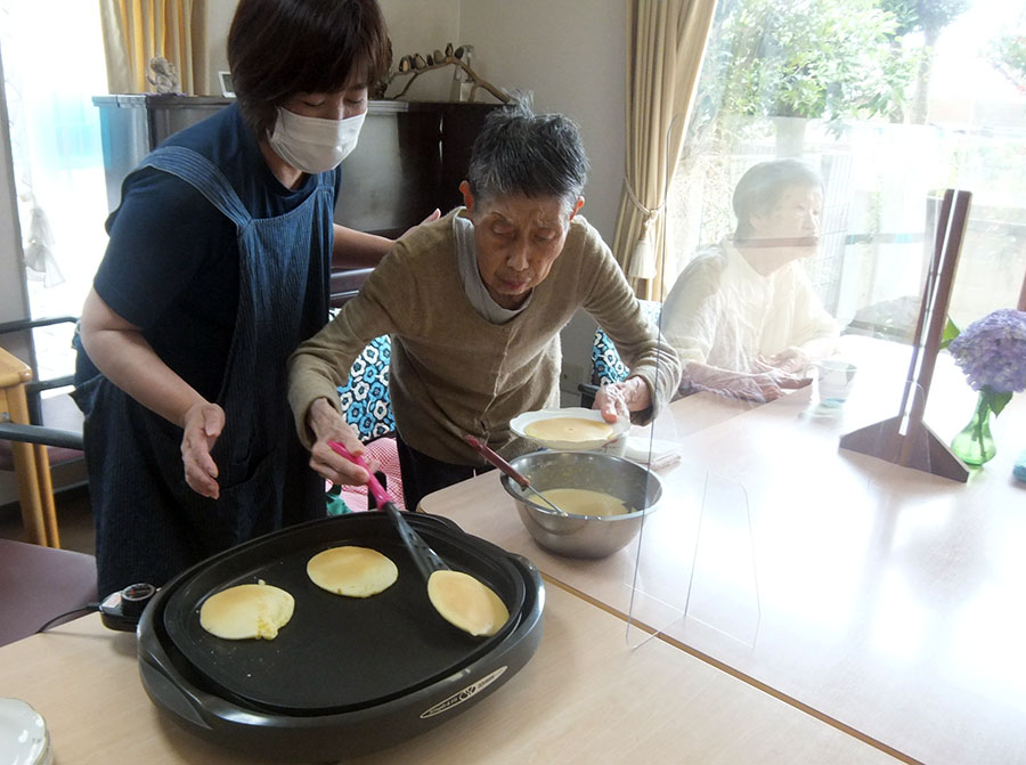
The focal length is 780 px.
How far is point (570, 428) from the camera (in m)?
1.358
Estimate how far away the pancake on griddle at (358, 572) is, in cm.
101.9
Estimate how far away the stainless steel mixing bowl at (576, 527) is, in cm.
119.9
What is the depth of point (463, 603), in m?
0.941
